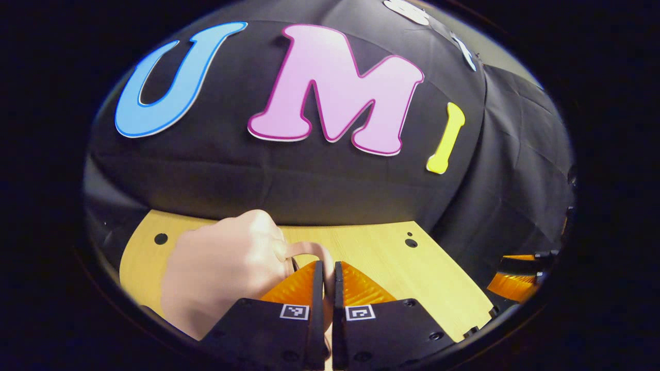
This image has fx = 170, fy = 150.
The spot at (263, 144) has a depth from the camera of 28.6 cm.
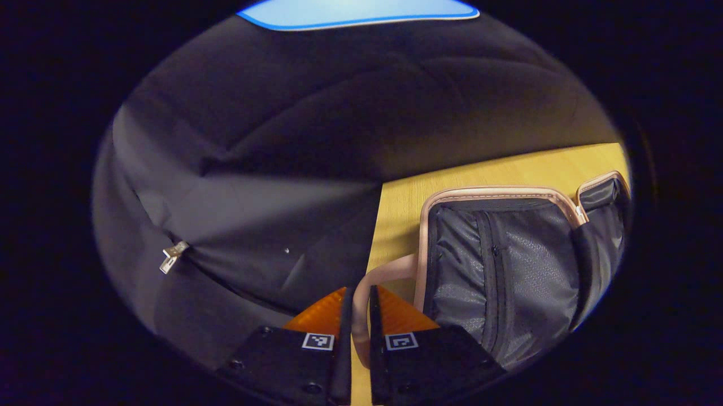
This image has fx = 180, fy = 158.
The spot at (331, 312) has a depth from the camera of 9.9 cm.
